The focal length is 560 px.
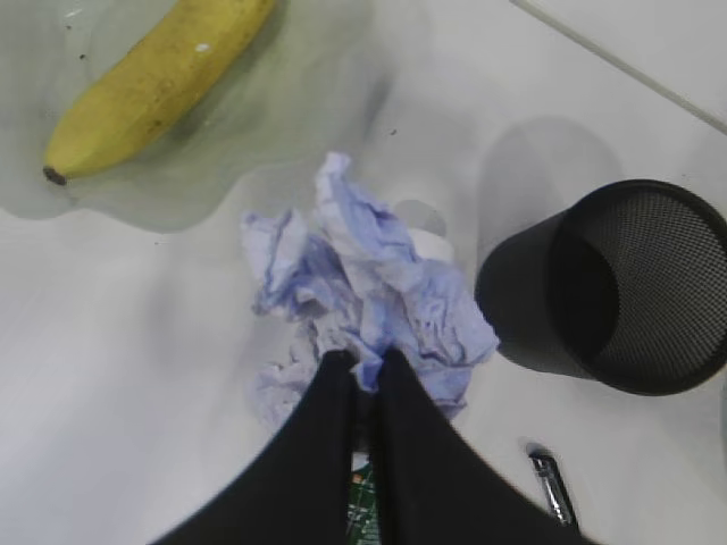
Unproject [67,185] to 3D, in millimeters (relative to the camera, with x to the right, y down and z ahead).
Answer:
(-148, -32, 279)

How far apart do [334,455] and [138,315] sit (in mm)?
253

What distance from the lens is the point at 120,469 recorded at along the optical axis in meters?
0.290

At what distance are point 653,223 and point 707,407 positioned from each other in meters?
0.133

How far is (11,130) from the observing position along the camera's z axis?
0.281 meters

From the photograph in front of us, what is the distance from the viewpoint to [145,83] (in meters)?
0.284

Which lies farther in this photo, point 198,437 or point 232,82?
point 232,82

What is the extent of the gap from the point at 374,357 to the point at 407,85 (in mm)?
251

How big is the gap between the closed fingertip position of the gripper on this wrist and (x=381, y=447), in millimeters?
27

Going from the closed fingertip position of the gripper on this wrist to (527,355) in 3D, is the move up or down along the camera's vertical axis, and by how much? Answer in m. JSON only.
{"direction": "down", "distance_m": 0.025}

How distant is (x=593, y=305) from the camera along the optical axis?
31.2 centimetres

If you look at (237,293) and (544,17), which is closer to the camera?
(237,293)

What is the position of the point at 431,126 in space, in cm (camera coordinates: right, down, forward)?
(3.9, -7.4, 33.0)

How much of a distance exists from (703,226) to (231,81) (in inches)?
9.90

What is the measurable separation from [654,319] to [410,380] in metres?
0.215

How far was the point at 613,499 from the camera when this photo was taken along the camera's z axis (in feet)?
0.995

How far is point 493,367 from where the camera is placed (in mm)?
310

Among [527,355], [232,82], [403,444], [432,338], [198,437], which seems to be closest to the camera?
[403,444]

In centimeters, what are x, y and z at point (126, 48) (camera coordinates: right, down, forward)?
(-13.7, -11.6, 32.3)

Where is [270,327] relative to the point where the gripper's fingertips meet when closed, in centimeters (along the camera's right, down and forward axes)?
(-5.1, 1.7, 18.5)

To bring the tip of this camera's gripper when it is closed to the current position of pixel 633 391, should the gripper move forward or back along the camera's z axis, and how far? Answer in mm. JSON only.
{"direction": "forward", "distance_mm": 89}

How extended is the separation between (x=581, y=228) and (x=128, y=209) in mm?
247

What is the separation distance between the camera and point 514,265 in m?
0.258

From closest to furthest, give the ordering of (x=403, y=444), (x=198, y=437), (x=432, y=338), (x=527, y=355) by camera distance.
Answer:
(x=403, y=444) < (x=432, y=338) < (x=527, y=355) < (x=198, y=437)

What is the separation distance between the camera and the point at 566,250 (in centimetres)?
31.4

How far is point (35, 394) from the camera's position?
0.292 m

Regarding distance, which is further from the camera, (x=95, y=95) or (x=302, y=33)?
(x=302, y=33)
